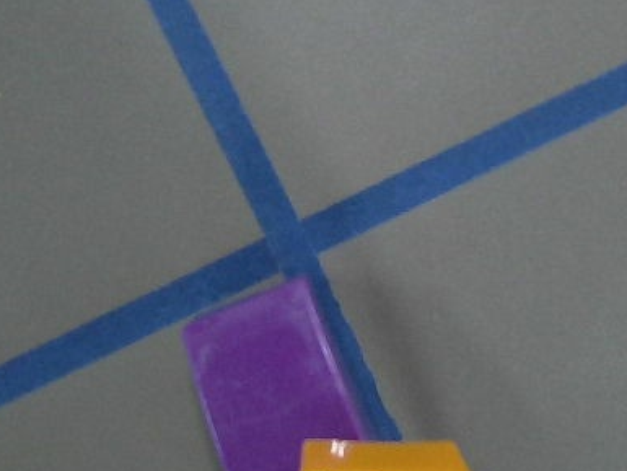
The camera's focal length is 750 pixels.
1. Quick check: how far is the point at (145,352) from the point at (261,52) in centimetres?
8.4
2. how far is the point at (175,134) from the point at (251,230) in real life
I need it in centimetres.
3.2
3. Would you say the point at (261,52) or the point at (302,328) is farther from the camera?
point at (261,52)
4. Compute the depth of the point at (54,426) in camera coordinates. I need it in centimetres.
19.7
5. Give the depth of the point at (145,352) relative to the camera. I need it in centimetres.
19.6
